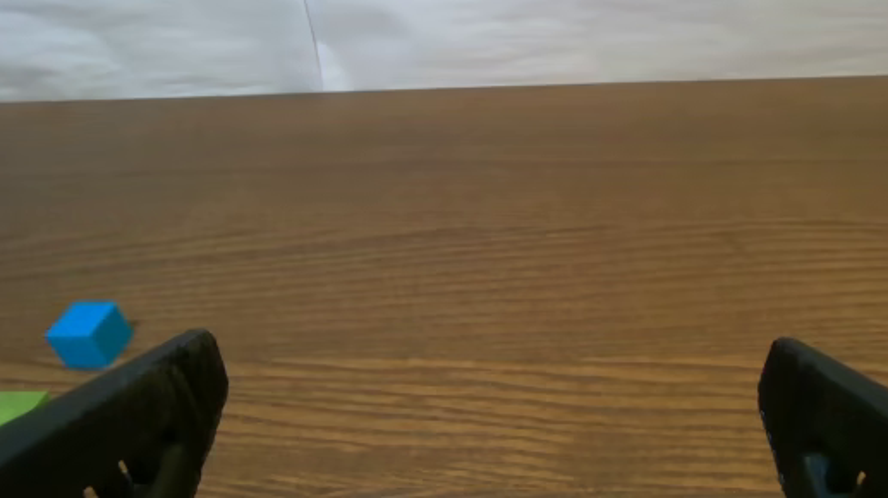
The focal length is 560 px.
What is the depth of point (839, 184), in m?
0.437
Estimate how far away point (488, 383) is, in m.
0.300
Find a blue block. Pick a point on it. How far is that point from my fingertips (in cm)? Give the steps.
Where the fingertips would meet: pixel (490, 367), depth ≈ 9.9 cm
Blue block: pixel (88, 335), depth ≈ 30.9 cm
Ahead = object depth - fingertip depth = 30.9 - 9.9 = 21.0 cm
Right of the fingertips ≈ -22.2 cm
Down from the fingertips ≈ 4.8 cm
Total distance = √(ahead² + right² + down²) = √(21.0² + (-22.2)² + 4.8²) = 30.9 cm
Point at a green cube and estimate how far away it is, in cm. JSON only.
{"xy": [12, 402], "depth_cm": 26.9}
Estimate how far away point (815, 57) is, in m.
0.589
